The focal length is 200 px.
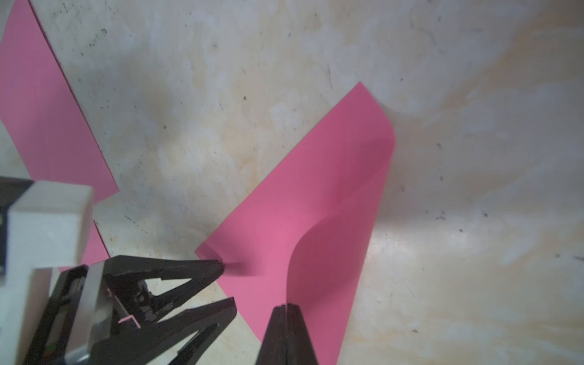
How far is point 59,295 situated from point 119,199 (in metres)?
0.116

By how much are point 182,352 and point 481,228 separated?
0.200 metres

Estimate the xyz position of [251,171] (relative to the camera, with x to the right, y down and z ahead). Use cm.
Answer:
(-2.6, -1.4, 14.8)

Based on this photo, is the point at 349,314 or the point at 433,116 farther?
the point at 349,314

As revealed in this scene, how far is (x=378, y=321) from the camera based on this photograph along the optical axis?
0.142m

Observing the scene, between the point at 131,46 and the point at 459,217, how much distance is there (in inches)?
9.73

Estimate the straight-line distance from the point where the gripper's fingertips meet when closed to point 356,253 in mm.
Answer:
59

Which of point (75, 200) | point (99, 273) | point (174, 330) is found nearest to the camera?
point (75, 200)

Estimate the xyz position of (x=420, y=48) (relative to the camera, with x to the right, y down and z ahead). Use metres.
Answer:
(0.062, -0.062, 0.095)

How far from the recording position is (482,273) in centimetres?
11.0

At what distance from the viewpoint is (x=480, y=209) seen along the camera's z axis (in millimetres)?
102

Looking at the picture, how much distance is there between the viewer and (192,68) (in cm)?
14.4

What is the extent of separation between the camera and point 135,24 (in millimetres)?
152

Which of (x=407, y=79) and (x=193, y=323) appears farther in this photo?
(x=193, y=323)

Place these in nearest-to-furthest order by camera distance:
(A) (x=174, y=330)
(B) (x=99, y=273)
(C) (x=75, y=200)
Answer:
(C) (x=75, y=200) → (A) (x=174, y=330) → (B) (x=99, y=273)

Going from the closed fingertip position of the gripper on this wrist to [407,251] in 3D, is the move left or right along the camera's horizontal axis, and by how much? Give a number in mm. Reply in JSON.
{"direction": "right", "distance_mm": 71}

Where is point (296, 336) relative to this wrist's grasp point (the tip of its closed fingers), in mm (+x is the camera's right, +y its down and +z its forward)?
(2, -4, -24)

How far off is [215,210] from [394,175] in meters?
0.136

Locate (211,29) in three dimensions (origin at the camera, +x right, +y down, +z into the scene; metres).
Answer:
(-0.049, -0.097, 0.130)

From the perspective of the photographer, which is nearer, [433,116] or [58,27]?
[433,116]

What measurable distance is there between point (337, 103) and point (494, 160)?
0.257 feet

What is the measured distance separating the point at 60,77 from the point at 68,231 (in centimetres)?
21.1

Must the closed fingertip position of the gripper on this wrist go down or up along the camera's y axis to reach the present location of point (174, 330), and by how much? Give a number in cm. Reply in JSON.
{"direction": "down", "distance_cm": 2.6}

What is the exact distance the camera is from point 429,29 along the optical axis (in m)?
0.092

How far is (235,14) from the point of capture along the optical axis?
12.2 cm

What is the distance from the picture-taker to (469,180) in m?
0.101

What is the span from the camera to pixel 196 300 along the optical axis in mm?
219
